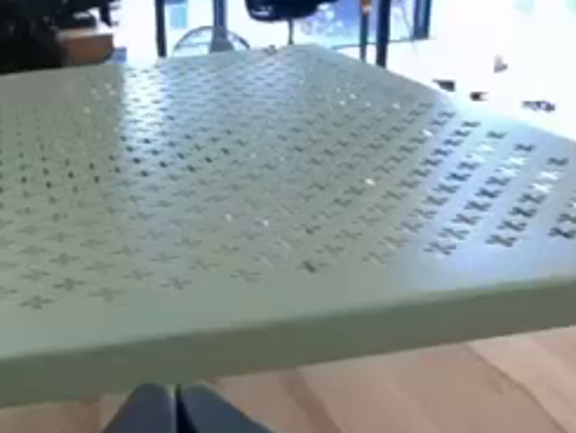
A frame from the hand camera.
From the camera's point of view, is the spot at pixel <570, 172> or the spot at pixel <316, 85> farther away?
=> The spot at pixel <316, 85>.
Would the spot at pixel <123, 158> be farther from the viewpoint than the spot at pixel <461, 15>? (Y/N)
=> N.
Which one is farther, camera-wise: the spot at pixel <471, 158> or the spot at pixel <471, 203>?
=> The spot at pixel <471, 158>.
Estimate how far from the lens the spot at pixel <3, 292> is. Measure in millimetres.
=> Roughly 167 mm.
